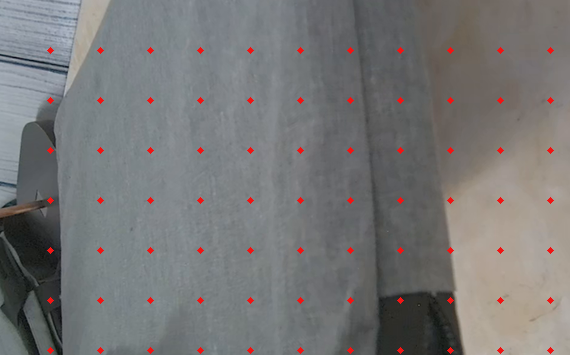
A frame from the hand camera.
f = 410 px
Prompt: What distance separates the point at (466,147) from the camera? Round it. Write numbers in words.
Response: six inches

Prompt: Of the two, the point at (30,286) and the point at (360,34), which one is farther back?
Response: the point at (30,286)

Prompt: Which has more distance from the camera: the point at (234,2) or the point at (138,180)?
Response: the point at (138,180)

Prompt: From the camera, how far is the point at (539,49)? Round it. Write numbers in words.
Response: five inches

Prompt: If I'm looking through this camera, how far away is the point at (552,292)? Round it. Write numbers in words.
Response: six inches

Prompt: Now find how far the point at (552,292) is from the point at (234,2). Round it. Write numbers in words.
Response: six inches

